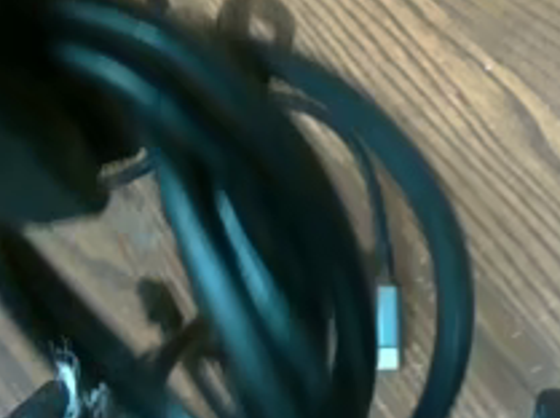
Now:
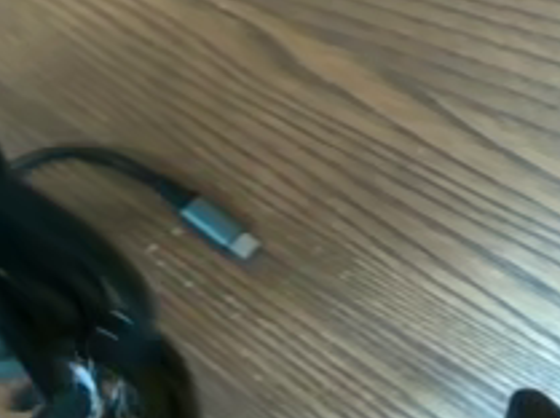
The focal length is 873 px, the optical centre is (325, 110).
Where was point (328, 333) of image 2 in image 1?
[504, 416]
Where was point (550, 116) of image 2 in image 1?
out of view
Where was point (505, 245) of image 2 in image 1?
out of view
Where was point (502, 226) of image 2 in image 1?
out of view
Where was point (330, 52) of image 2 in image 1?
out of view
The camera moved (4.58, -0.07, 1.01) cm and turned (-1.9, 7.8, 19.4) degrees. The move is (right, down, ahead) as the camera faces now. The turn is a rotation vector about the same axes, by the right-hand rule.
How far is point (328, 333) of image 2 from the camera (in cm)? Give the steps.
In image 1: (504, 416)
Lens distortion: small
Without the rotation = (504, 416) rotated by (1.9, -7.8, -19.4) degrees = (467, 323)
Parallax in x = 467 − 328 = 139 px
Pixels from centre = 467 − 325 = 142 px
Depth = (focal length × move right − pixels from centre × move ahead) ÷ parallax = (873 × 4.58 − 142 × 1.01) ÷ 139 = (3998.34 − 143.42) ÷ 139 = 3854.92 ÷ 139 = 27.7 cm
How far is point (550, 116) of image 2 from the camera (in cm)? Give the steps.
In image 1: out of view, so can't triangulate
Depth by eye ≈ 27.7 cm
